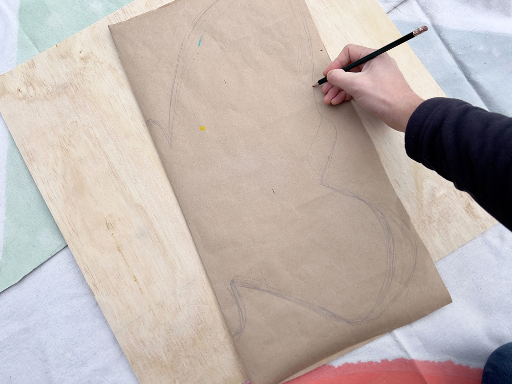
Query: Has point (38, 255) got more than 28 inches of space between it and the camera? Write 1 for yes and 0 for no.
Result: 0
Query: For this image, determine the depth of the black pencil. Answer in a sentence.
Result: From the look of it, the black pencil is 19.6 inches from the camera.
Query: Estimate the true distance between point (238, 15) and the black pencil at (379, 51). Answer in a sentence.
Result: The distance from point (238, 15) to the black pencil at (379, 51) is 8.6 inches.
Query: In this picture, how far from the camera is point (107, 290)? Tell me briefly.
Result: Measured from the camera, point (107, 290) is 20.3 inches away.
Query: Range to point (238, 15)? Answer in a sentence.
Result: From the look of it, point (238, 15) is 21.5 inches from the camera.
